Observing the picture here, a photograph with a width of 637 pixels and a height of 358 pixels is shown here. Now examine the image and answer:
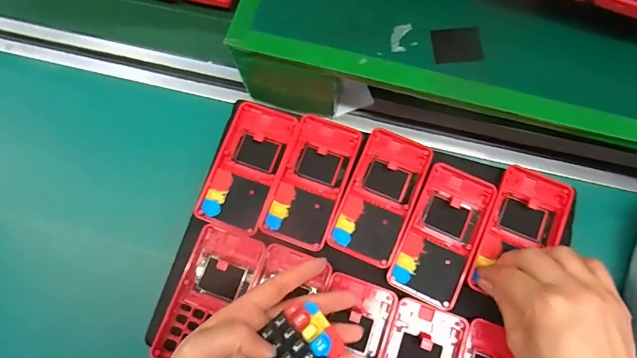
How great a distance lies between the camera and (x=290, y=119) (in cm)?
40.0

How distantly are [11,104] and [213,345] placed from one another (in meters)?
0.464

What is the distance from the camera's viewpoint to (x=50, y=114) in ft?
1.882

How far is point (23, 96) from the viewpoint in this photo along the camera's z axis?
53.2 centimetres

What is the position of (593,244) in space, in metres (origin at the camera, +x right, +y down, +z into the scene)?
(0.267, 0.064, 0.394)

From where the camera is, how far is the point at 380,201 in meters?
0.382

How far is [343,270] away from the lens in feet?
1.200

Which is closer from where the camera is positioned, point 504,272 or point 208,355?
point 208,355

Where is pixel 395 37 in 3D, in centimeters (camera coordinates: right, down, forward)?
(6.2, -11.3, 32.5)

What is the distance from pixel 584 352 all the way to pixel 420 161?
193 millimetres

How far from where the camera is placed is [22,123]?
1.792 feet

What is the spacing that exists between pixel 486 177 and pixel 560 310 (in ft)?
0.588

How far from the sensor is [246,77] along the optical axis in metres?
0.383

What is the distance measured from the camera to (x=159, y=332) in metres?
0.348

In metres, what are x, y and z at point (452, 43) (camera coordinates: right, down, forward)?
(0.106, -0.107, 0.321)

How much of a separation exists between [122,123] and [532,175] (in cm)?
60.5

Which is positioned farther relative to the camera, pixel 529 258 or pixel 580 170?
pixel 580 170

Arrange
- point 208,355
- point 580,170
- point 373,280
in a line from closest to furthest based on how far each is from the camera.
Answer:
point 208,355, point 373,280, point 580,170

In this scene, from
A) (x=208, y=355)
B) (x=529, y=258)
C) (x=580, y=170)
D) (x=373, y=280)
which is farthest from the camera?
(x=580, y=170)

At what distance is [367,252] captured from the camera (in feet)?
1.203

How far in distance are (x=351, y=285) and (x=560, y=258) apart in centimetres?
16.7

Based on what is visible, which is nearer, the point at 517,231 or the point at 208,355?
the point at 208,355

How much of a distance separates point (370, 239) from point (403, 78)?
14.4 cm
